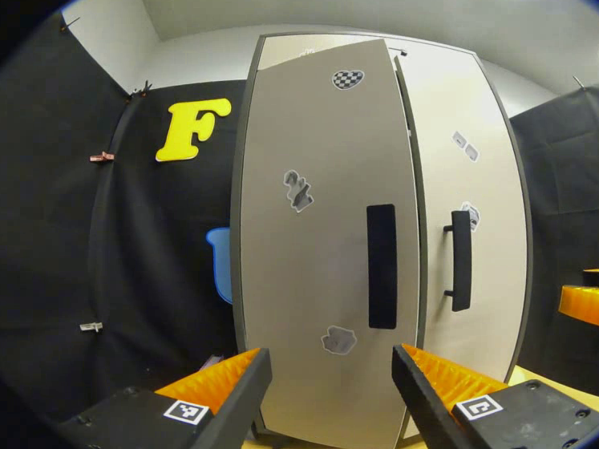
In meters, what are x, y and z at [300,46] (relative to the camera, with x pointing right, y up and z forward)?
(-0.013, 0.467, 0.462)

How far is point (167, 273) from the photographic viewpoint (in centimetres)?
87.3

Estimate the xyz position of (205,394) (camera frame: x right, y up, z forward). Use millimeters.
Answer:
(-45, -85, 85)

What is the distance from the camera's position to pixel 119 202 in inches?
33.75

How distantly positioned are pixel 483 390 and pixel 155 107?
4.521ft

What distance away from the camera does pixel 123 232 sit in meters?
0.847

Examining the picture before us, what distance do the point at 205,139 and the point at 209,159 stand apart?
4.54 inches

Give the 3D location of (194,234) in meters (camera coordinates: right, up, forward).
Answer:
(-0.401, -0.041, 0.919)

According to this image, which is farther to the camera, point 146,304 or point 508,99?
point 508,99

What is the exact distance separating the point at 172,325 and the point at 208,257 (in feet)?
1.131

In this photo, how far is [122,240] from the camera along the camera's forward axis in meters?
0.842

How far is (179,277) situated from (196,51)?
4.521ft

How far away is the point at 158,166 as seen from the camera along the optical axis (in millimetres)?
925

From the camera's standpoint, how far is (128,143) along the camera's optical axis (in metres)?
0.898

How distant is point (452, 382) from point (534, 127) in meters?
1.300

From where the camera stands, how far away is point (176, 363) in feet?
2.703

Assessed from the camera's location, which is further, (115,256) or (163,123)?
(163,123)

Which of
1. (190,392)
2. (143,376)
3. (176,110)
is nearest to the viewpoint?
(190,392)

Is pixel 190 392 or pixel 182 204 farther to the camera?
pixel 182 204

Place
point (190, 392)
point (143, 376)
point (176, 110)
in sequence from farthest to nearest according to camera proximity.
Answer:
point (176, 110)
point (143, 376)
point (190, 392)

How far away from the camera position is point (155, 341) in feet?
2.688

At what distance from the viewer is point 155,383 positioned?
2.588 ft

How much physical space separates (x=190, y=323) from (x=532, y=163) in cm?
160.7
